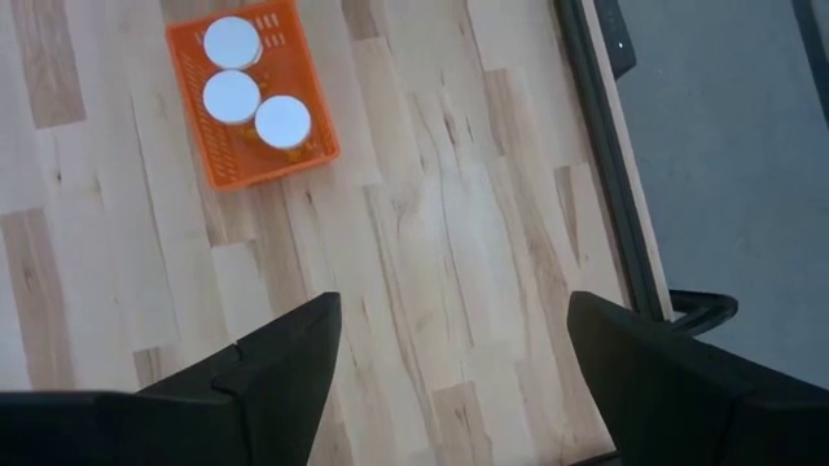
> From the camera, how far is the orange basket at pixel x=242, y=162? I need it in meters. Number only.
0.406
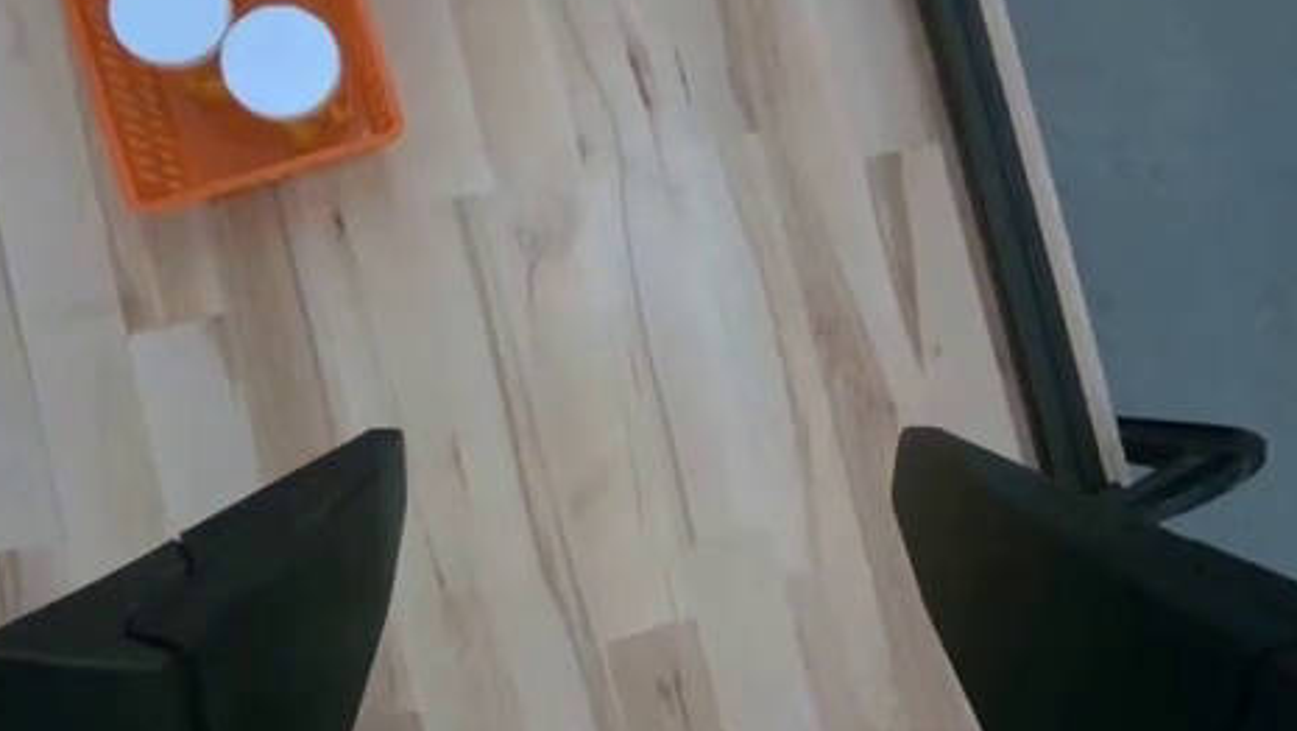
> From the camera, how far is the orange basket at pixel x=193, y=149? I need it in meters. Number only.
0.404
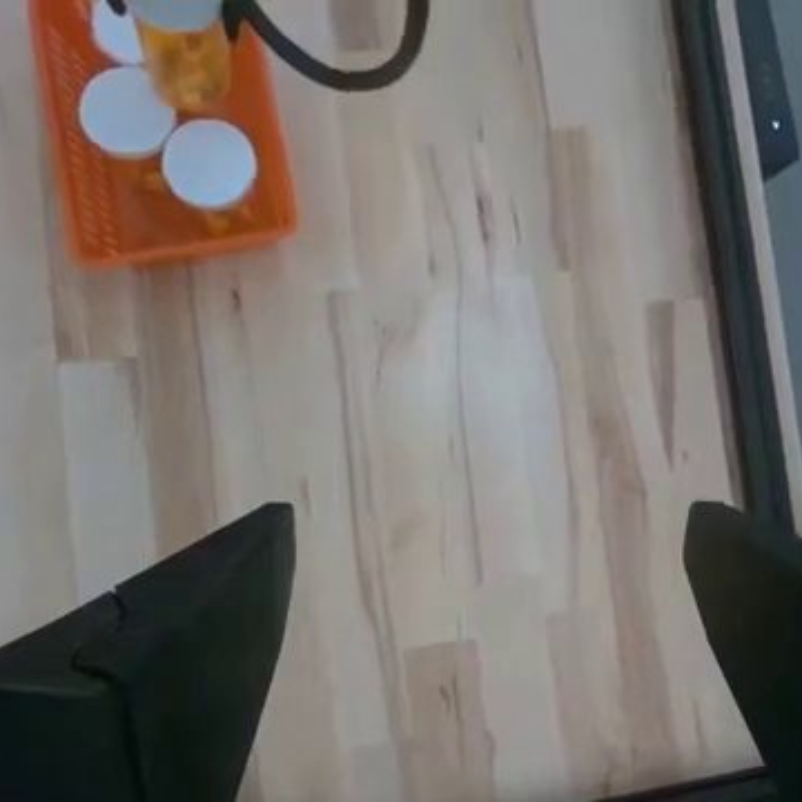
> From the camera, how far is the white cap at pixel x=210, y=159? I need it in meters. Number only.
0.356
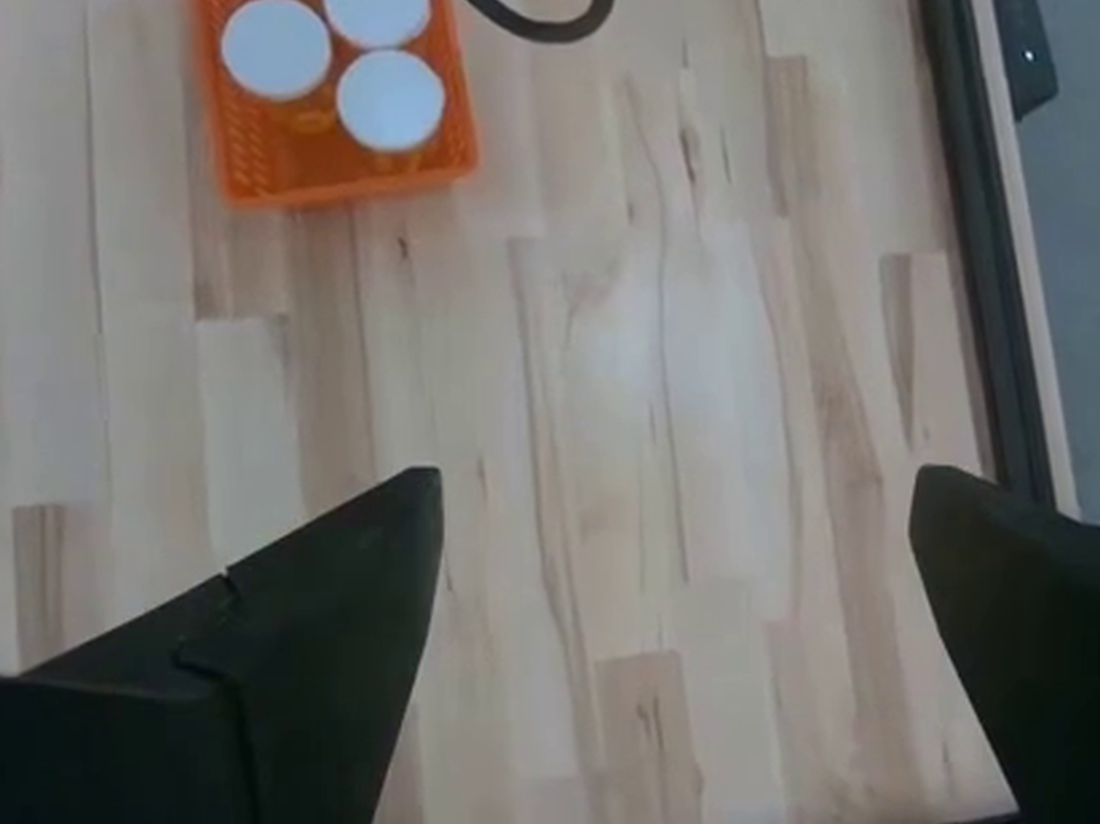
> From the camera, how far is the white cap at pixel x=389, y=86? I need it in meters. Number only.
0.377
